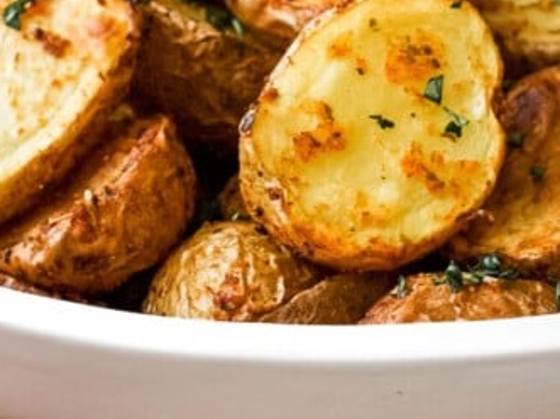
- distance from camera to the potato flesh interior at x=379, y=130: 529 mm
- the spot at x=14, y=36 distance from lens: 559 mm
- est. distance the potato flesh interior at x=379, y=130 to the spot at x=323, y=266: 24 mm
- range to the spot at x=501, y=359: 503 mm
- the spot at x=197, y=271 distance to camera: 538 mm
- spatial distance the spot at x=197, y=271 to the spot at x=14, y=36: 53 mm
